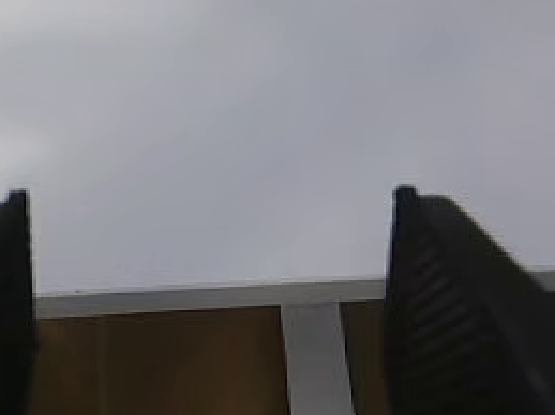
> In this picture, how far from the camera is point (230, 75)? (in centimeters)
Depth: 36.8 centimeters.
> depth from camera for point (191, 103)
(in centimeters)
Approximately 36.2 centimeters.
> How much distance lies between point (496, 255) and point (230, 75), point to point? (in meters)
Around 0.271 meters.
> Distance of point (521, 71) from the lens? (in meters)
Depth: 0.379 meters.
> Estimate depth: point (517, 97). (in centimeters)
Somewhere near 37.3 centimeters.
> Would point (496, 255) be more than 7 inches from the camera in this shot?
no
